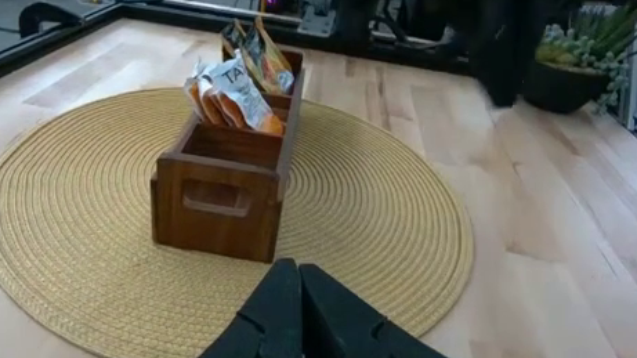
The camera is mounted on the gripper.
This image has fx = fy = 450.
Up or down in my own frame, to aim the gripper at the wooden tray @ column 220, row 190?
down
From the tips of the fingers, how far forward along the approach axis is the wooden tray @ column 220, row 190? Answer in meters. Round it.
approx. 0.17 meters
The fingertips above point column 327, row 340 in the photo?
yes
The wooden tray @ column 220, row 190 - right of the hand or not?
no
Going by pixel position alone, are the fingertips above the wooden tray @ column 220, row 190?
no
